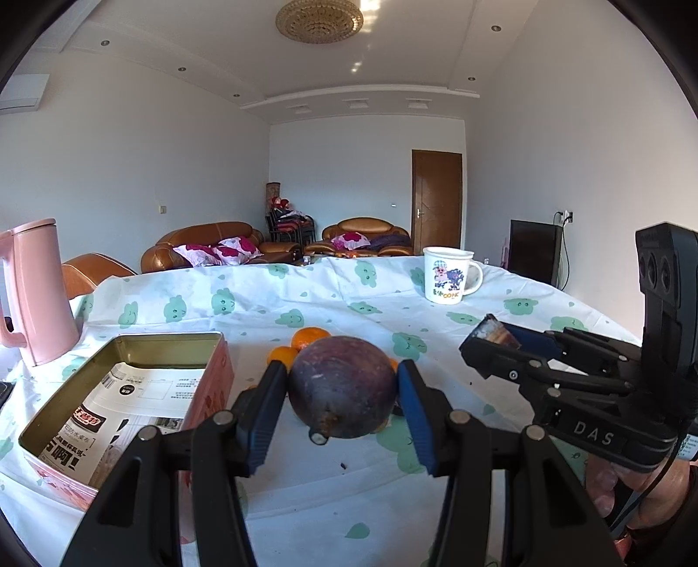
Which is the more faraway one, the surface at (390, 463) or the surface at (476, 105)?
the surface at (476, 105)
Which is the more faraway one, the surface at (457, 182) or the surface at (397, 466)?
the surface at (457, 182)
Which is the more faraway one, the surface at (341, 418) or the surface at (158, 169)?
the surface at (158, 169)
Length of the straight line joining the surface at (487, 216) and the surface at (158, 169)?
4.20 m
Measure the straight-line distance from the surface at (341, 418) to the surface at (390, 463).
0.10 m
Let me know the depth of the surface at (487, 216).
3.20 m
